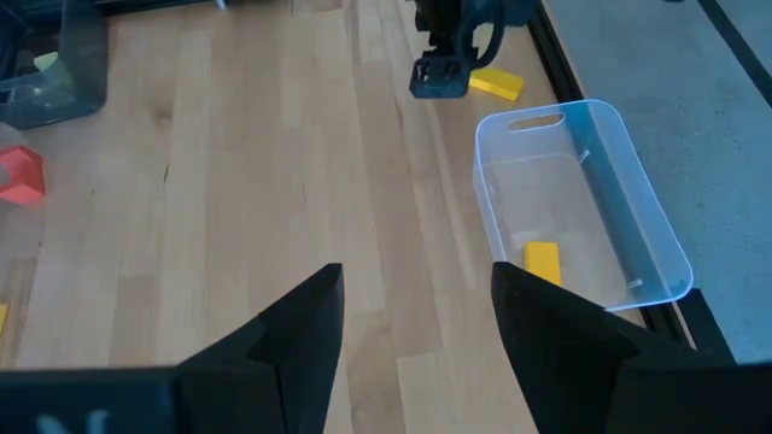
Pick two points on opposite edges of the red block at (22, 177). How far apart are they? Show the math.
Real span: about 6.8 cm
Edges: (22, 146), (22, 204)
Span in the image = 204 - 146 = 58 px
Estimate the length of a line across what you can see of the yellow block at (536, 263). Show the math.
Real span: about 3.3 cm
Edges: (525, 265), (558, 262)
Span in the image = sqrt((558 - 525)^2 + (265 - 262)^2) = 33 px
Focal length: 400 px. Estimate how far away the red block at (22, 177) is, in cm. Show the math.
Depth = focal length * real span / span in the image = 400 * 6.8 / 58 = 46.9 cm
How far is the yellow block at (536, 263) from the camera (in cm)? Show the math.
Depth = focal length * real span / span in the image = 400 * 3.3 / 33 = 40.0 cm
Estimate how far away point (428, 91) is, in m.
0.37
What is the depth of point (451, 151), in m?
0.46
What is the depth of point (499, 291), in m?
0.10
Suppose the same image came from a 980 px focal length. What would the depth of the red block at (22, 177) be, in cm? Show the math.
Depth = focal length * real span / span in the image = 980 * 6.8 / 58 = 114.9 cm
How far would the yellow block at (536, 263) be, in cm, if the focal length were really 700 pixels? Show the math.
Depth = focal length * real span / span in the image = 700 * 3.3 / 33 = 70.0 cm
